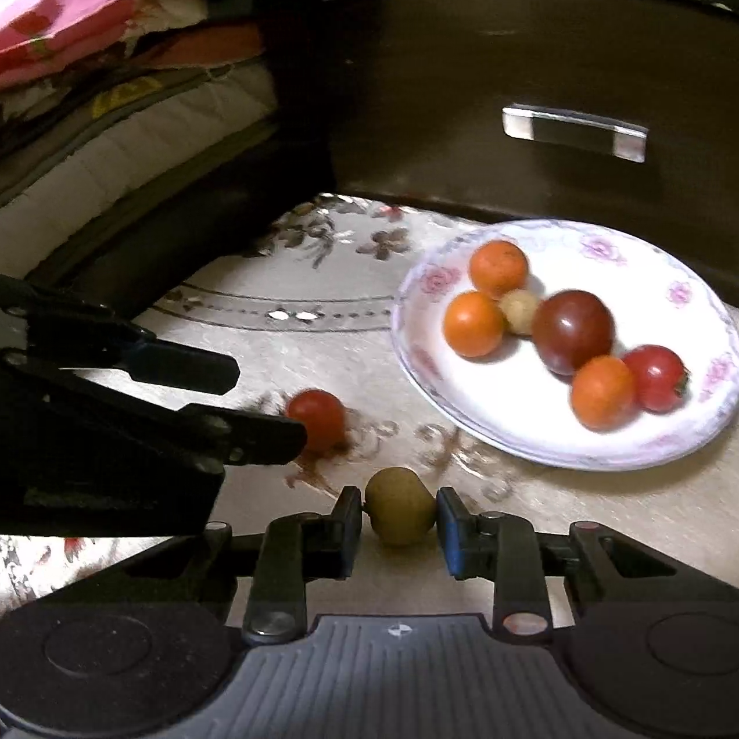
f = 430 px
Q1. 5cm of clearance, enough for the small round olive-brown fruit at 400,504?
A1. yep

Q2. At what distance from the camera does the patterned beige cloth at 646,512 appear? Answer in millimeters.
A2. 155mm

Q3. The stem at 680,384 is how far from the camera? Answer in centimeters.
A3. 16.2cm

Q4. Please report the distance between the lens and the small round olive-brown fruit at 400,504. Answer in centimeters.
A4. 13.0cm

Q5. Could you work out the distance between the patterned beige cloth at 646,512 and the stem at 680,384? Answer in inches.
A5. 2.3in

